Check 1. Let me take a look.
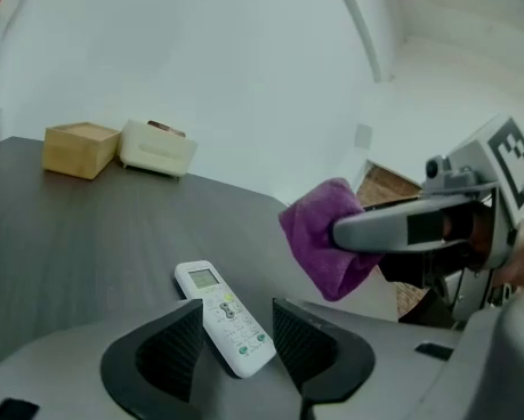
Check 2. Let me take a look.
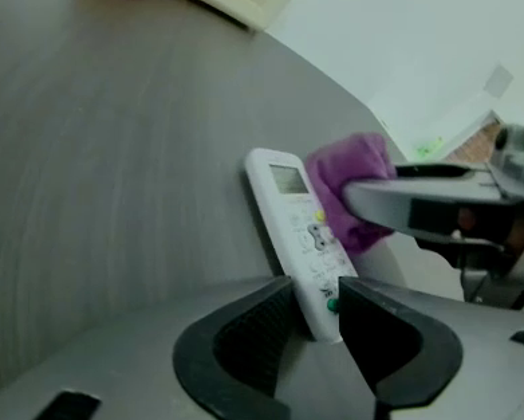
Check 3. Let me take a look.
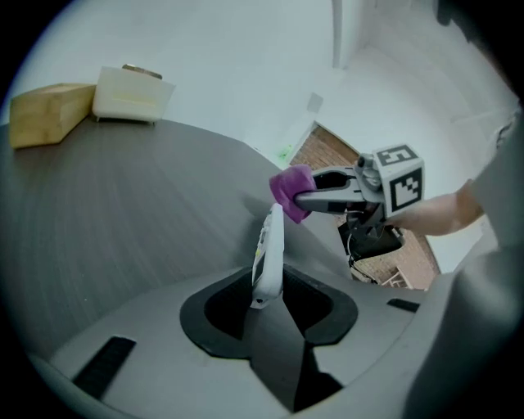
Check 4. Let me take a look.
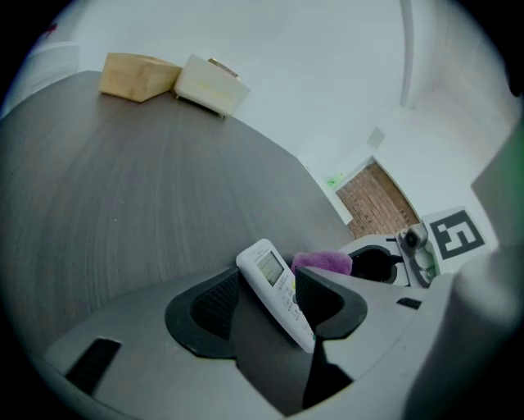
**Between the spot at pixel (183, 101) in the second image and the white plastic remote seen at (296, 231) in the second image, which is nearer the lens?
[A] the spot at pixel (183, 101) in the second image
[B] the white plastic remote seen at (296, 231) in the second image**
[B] the white plastic remote seen at (296, 231) in the second image

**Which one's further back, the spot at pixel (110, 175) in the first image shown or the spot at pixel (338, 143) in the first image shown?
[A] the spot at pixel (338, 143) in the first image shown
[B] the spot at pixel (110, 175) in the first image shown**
[A] the spot at pixel (338, 143) in the first image shown

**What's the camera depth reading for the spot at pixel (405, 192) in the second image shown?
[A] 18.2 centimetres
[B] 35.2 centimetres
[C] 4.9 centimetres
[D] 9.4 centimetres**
[D] 9.4 centimetres

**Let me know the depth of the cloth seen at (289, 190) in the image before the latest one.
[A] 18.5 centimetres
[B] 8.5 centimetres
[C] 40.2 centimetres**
[A] 18.5 centimetres

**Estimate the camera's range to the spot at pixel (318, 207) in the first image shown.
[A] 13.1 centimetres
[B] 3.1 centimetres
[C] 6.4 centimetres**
[A] 13.1 centimetres

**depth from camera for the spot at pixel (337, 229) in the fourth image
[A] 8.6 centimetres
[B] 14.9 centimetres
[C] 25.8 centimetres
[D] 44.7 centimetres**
[D] 44.7 centimetres

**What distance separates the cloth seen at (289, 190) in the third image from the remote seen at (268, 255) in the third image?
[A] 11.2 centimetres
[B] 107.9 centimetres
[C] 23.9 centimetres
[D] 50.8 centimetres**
[A] 11.2 centimetres

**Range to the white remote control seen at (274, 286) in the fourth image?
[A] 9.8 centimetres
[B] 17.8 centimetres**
[A] 9.8 centimetres

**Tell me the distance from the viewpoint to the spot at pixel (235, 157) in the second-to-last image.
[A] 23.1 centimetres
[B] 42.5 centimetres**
[B] 42.5 centimetres

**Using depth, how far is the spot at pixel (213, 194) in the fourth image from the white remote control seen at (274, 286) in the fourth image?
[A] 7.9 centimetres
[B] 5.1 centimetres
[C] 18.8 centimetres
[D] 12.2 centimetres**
[D] 12.2 centimetres

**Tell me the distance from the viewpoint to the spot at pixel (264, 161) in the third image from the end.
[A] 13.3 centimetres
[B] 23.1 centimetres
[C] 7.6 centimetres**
[A] 13.3 centimetres

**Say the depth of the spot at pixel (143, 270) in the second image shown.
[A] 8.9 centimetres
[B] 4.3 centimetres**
[A] 8.9 centimetres

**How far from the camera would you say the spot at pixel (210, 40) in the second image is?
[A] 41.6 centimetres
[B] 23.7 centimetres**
[B] 23.7 centimetres

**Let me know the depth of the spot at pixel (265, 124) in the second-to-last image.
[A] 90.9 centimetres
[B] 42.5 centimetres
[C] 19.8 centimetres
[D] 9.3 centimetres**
[A] 90.9 centimetres

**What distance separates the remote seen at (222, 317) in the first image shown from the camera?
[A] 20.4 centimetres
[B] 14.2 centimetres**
[B] 14.2 centimetres

